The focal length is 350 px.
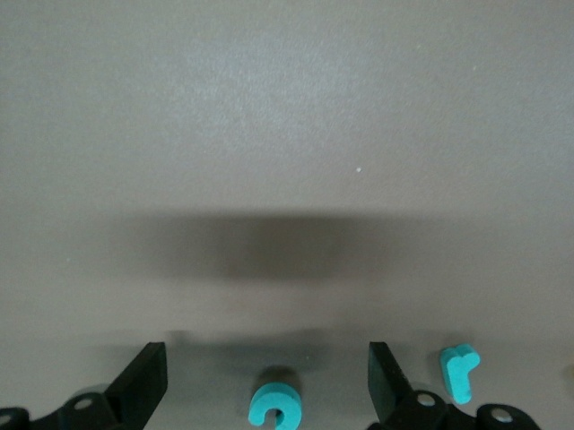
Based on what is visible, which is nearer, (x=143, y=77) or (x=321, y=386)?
(x=143, y=77)

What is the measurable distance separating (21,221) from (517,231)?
0.22m

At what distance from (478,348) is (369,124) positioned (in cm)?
12.0

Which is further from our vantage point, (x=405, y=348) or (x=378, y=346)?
(x=405, y=348)

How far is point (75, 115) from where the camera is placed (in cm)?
14.4

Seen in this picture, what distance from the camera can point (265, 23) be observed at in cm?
14.2

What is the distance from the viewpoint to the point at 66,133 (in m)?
0.14

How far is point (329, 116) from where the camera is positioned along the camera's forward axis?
0.486 feet

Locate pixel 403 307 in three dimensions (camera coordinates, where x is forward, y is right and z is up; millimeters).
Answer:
(163, 53, -42)

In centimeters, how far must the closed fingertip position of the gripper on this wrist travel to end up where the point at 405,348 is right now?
6.6

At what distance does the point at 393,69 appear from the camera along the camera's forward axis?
0.480ft

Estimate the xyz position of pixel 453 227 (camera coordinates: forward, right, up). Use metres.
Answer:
(0.158, 0.074, -0.004)

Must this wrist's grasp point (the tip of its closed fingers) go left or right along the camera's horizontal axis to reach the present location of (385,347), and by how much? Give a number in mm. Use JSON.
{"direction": "right", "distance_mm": 50}

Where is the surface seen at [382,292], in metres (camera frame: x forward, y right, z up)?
(0.161, 0.043, -0.034)

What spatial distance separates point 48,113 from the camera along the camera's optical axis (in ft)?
0.47

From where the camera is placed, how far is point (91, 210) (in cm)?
15.1

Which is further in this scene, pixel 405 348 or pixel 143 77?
pixel 405 348

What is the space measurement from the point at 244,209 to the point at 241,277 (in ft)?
0.10

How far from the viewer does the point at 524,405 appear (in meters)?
0.17

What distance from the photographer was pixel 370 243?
15.7cm

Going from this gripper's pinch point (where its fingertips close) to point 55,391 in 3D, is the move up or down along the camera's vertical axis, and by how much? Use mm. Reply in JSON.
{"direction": "down", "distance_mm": 19}

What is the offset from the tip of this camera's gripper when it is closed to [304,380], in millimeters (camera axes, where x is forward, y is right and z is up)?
(2, 17, -15)

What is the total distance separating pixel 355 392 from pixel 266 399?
4.4 centimetres

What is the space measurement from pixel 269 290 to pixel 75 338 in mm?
92

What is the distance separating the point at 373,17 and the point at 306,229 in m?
0.09
